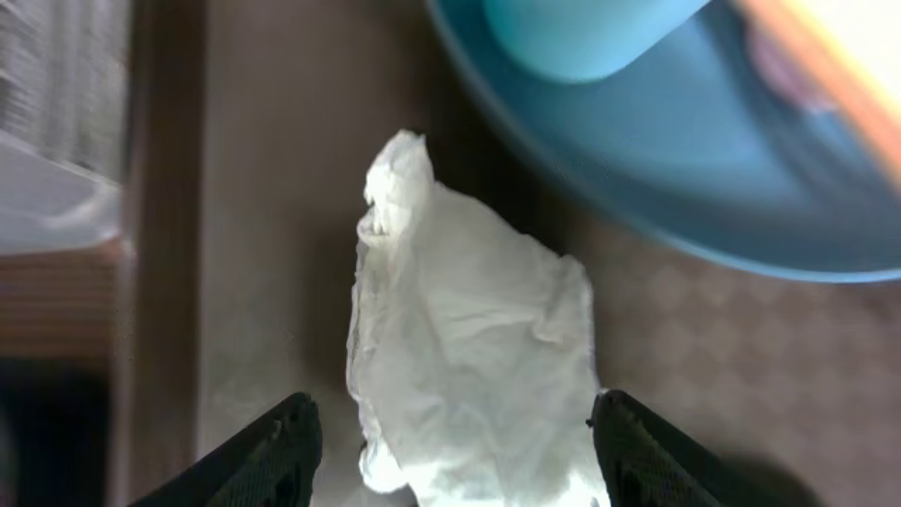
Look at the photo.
How does the arm need to move the fingertips, in the gripper frame, to reach the blue plate located at (742, 176)?
=> 3.9 inches to the right, 1.1 inches up and 3.1 inches forward, relative to the hand.
